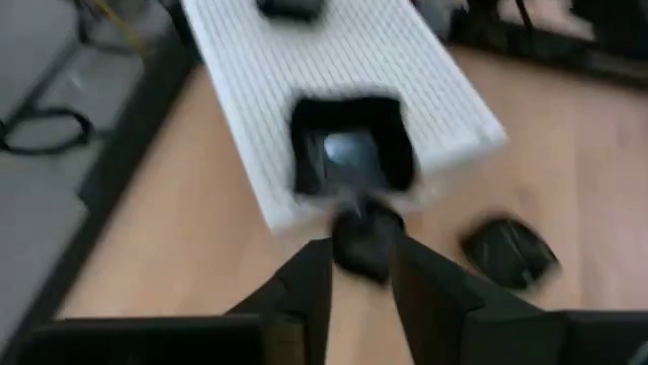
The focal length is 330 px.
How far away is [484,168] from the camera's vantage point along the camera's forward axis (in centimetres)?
41.7

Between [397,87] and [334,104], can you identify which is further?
[397,87]

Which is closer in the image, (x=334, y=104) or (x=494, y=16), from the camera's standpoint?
(x=334, y=104)

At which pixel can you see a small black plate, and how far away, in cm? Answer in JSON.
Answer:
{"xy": [367, 243], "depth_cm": 34.6}

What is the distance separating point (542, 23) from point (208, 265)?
589 millimetres

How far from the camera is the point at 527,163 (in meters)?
0.424

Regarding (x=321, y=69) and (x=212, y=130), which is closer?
(x=321, y=69)

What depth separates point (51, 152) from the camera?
4.235 ft

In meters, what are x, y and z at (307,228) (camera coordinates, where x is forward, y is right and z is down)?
(0.377, -0.022, 0.049)

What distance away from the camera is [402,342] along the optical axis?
335 millimetres

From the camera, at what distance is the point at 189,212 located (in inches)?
14.84

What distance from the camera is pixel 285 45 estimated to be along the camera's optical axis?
30.1 cm

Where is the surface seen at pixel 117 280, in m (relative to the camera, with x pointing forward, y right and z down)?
(0.344, -0.221, 0.100)

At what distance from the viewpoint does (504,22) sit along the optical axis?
1.617ft

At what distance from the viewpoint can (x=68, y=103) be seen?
1413 millimetres

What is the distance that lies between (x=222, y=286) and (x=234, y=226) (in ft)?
0.216

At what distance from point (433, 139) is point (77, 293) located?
0.384 m

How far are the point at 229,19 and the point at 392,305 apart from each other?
1.086 ft
